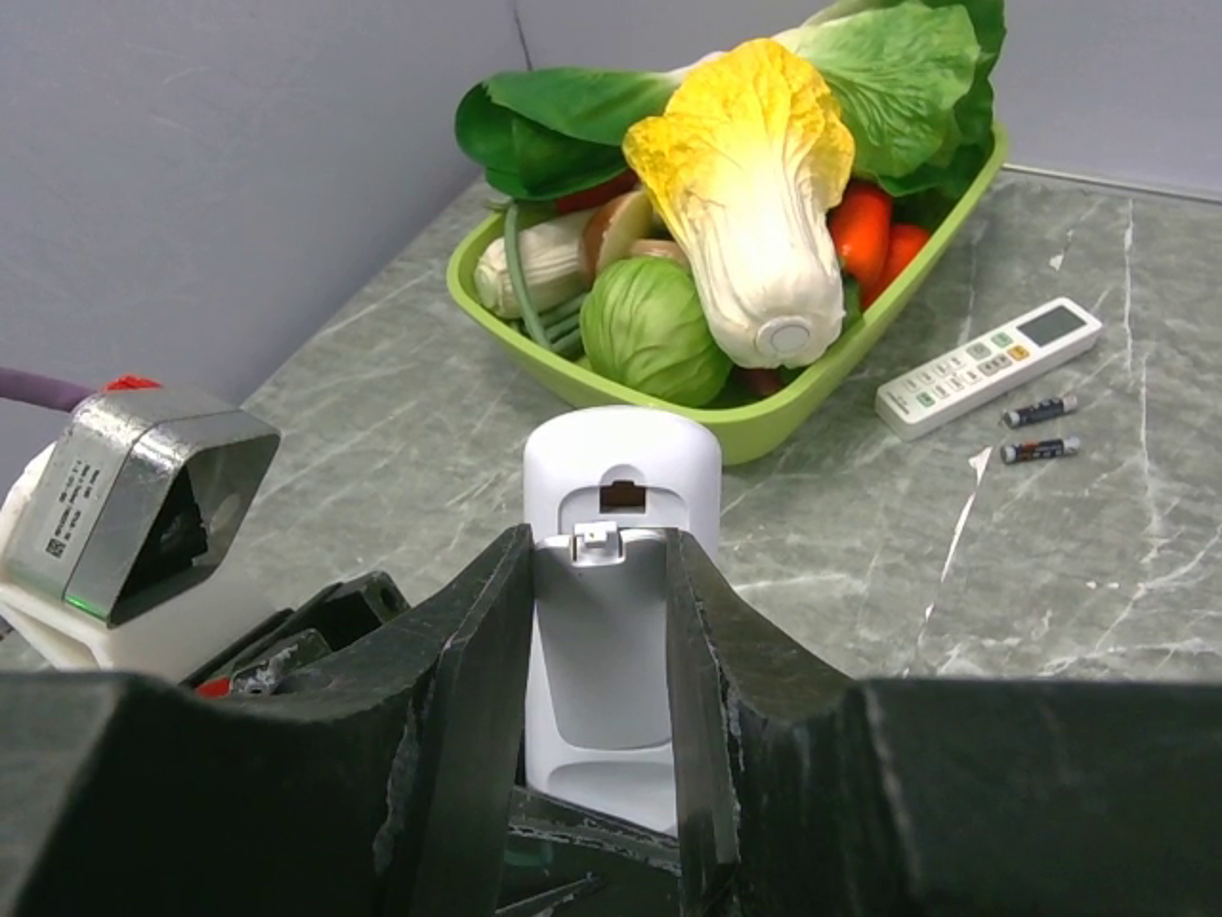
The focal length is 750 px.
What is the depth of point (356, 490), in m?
0.511
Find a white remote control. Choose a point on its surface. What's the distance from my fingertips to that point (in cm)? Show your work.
Where the fingertips would meet: at (598, 548), depth ≈ 14.9 cm
White remote control: at (1054, 333), depth ≈ 47.1 cm
Ahead = object depth − fingertip depth = 47.1 − 14.9 = 32.2 cm
Right of the fingertips ≈ 27.7 cm
Down from the fingertips ≈ -9.5 cm
Distance = √(ahead² + right² + down²) = √(32.2² + 27.7² + (-9.5)²) = 43.5 cm
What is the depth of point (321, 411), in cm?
56.2
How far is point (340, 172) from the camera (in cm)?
63.5
